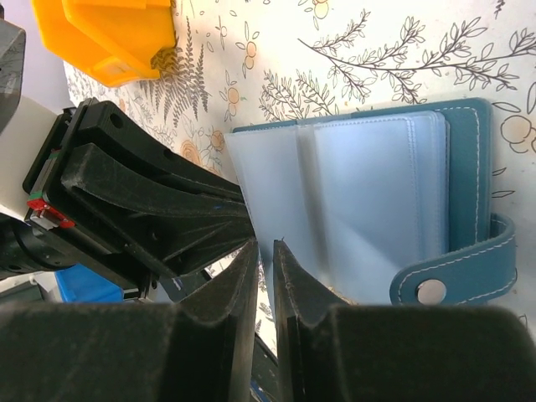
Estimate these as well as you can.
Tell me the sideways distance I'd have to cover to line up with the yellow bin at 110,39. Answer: 11.0 centimeters to the left
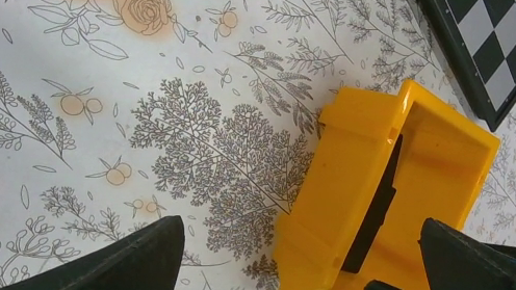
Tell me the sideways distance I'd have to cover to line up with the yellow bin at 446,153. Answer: 11.9 centimeters to the right
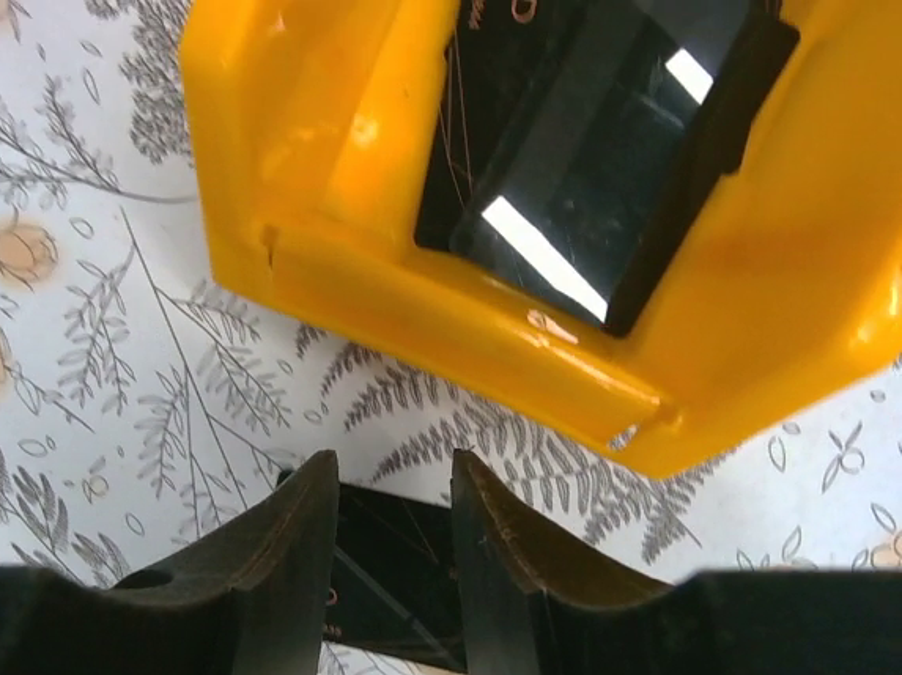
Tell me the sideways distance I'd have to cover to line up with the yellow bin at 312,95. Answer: 1.8 centimeters to the left
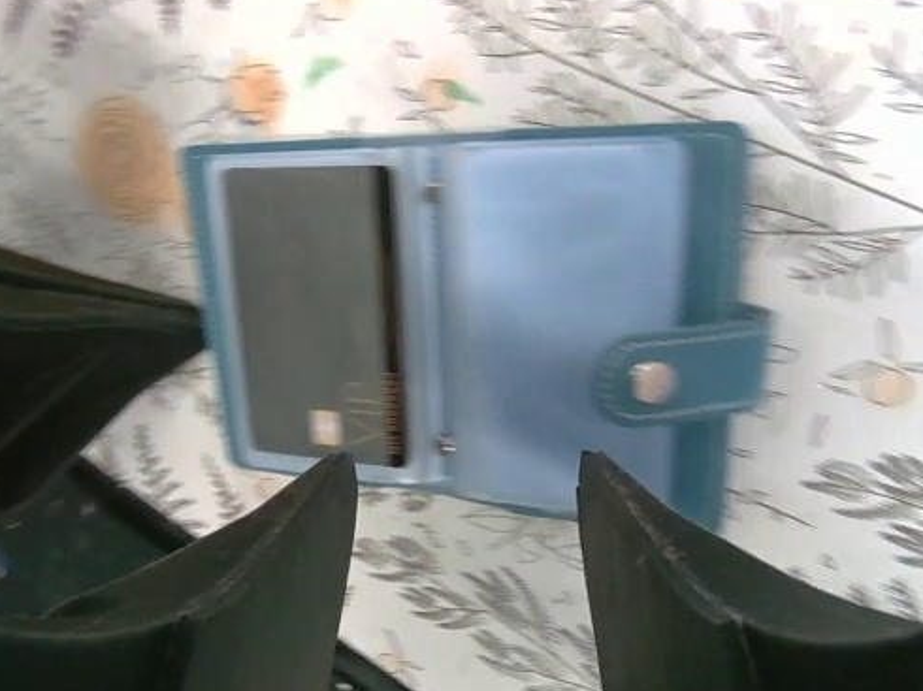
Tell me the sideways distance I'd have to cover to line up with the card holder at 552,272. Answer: 2.2 centimeters to the right
